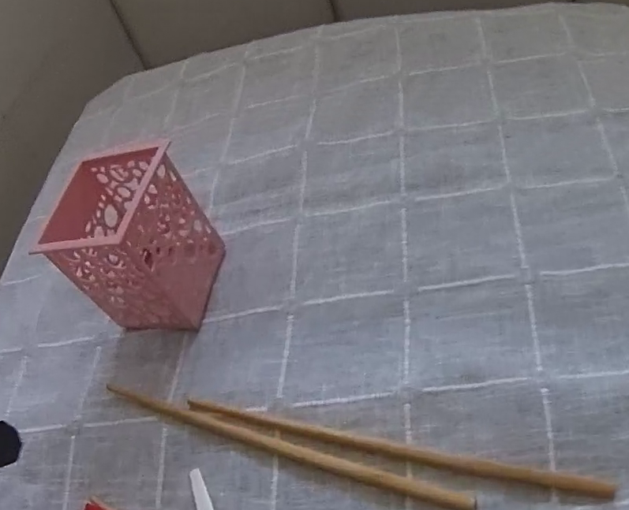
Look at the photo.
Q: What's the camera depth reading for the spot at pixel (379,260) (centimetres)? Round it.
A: 37 cm
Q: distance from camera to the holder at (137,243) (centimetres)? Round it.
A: 32 cm
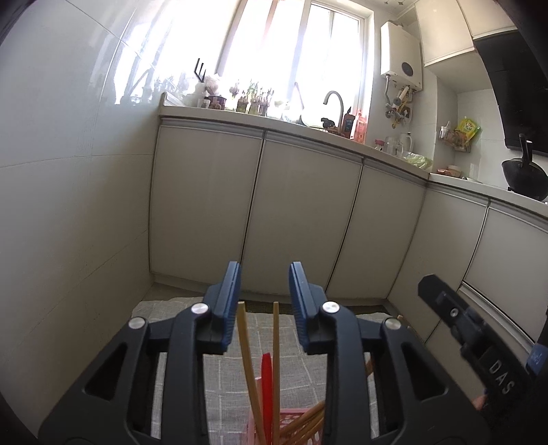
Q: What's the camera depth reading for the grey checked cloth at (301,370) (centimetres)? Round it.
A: 30 cm
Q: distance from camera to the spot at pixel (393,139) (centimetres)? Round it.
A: 120 cm
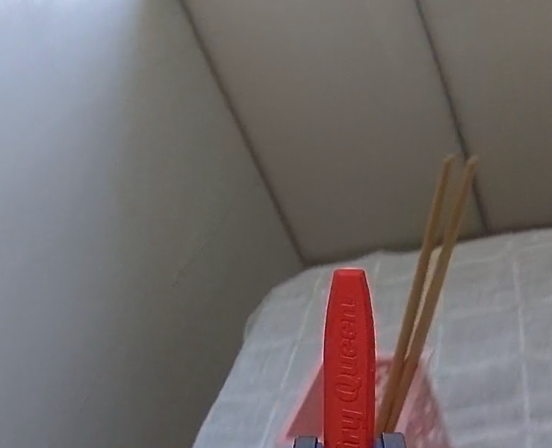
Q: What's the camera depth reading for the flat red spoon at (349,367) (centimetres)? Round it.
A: 10 cm
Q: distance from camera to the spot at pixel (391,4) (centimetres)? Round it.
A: 83 cm
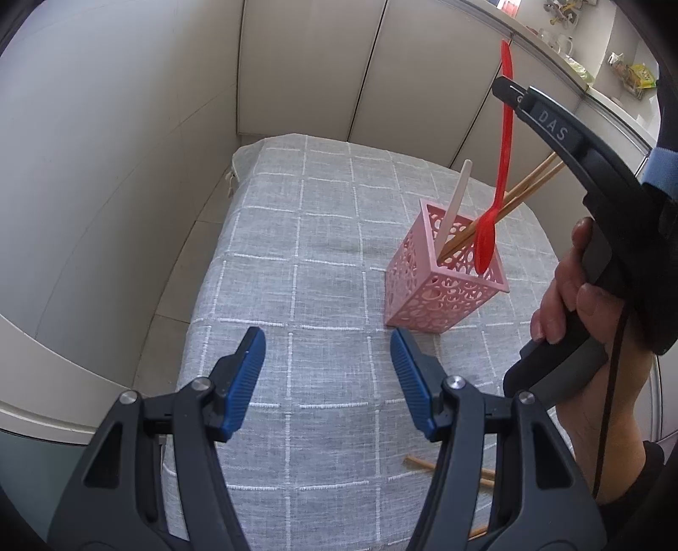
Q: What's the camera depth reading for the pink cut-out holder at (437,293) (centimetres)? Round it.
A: 19 cm
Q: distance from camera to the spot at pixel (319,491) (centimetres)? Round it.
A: 15 cm
